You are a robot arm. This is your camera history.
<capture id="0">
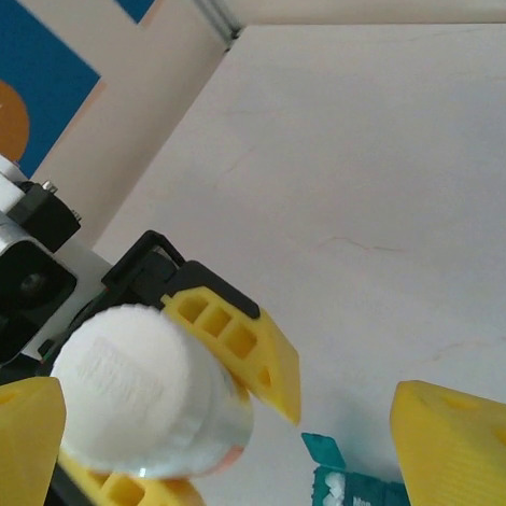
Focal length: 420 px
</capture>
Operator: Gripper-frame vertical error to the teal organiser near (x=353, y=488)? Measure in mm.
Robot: It's 241 mm down.
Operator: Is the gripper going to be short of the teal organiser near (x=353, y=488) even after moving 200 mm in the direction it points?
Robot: no
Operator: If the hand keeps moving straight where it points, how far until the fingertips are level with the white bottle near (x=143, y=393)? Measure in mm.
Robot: Around 7 mm forward.
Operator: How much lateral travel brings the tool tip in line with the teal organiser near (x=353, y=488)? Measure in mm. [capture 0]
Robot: Probably 100 mm right.
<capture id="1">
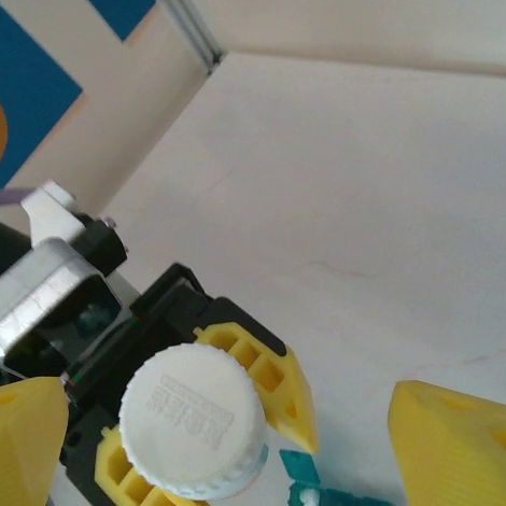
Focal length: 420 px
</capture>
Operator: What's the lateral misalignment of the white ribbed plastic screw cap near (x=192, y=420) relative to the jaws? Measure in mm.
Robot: 10 mm left to line up with the white ribbed plastic screw cap near (x=192, y=420).
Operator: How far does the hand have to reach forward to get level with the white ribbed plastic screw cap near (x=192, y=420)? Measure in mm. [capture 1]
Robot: Looks like 14 mm.
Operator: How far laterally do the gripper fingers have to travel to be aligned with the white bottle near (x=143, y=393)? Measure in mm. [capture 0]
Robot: Should be 20 mm left.
